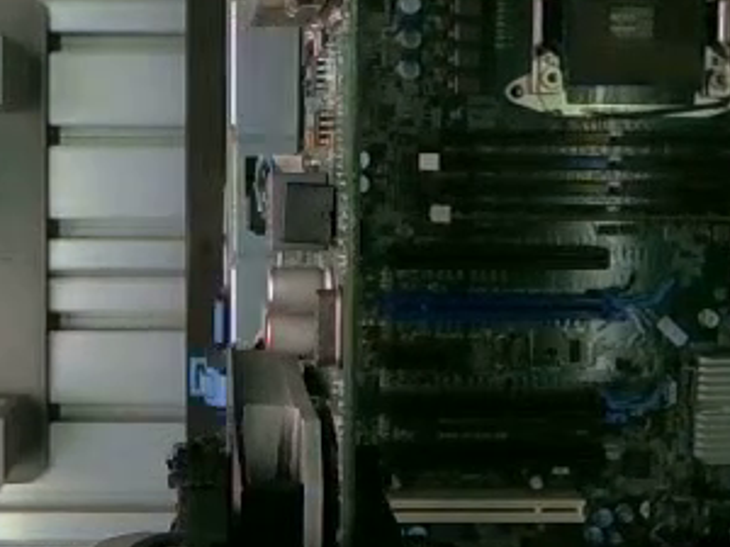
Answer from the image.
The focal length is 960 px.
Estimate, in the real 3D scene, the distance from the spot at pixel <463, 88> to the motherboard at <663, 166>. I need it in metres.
About 0.089 metres apart.

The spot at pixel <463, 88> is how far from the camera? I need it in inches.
I'd say 15.3 inches.

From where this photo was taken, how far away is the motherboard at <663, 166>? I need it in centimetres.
Roughly 40.9 centimetres from the viewpoint.

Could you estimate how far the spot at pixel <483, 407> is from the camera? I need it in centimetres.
The camera is 41.1 centimetres from the spot at pixel <483, 407>.

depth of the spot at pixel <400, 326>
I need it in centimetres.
I'd estimate 40.2 centimetres.

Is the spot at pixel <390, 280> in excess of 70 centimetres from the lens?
no

